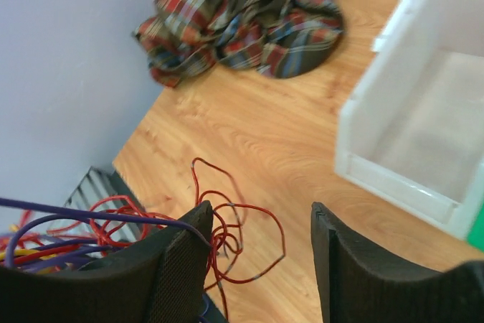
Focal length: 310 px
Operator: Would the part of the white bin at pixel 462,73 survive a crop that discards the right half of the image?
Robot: no
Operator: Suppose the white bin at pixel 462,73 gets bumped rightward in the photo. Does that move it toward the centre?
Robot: no
